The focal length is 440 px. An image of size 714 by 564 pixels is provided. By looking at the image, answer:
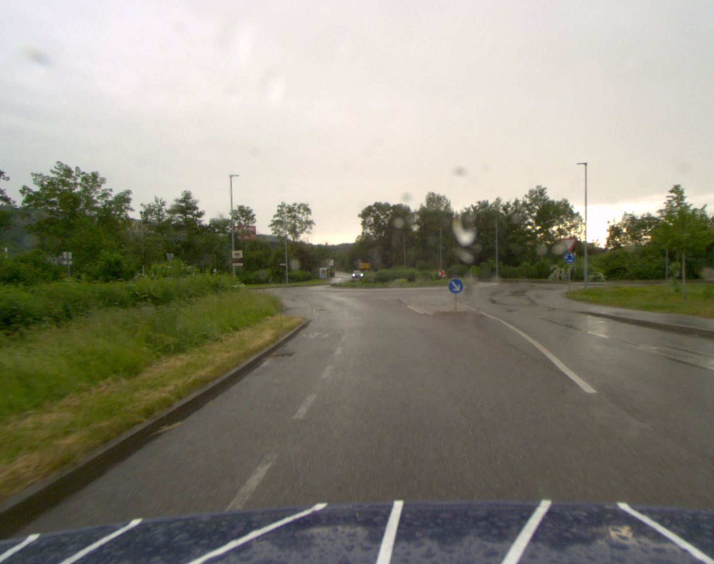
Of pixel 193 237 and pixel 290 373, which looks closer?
pixel 290 373

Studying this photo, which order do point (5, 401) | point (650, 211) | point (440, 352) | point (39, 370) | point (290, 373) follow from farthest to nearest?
point (650, 211) → point (440, 352) → point (290, 373) → point (39, 370) → point (5, 401)

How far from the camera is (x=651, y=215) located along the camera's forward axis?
178 ft

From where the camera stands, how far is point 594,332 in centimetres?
1103

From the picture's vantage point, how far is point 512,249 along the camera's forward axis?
58.1m

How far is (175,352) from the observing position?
27.8ft

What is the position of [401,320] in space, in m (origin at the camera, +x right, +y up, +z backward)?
(1.67, -1.36, -15.38)

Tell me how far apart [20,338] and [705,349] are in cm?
1229

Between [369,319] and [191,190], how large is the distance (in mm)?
69035

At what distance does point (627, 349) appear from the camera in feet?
27.3

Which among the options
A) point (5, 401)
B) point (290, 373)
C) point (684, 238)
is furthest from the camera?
point (684, 238)

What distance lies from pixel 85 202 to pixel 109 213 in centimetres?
275

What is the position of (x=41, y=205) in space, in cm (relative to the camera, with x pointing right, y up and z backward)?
(-3489, 856, -5312)

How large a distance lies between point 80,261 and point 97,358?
151 ft

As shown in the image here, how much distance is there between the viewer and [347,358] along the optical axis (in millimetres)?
9160

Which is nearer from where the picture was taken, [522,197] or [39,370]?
[39,370]

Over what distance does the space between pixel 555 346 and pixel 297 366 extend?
5.48 m

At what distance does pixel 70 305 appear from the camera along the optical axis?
360 inches

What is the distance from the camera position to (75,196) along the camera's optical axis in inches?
2091

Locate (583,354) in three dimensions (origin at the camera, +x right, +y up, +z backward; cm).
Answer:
(443, -141, -805)

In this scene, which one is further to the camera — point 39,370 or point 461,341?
point 461,341

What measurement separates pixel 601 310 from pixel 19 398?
56.5 ft

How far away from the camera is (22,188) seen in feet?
173
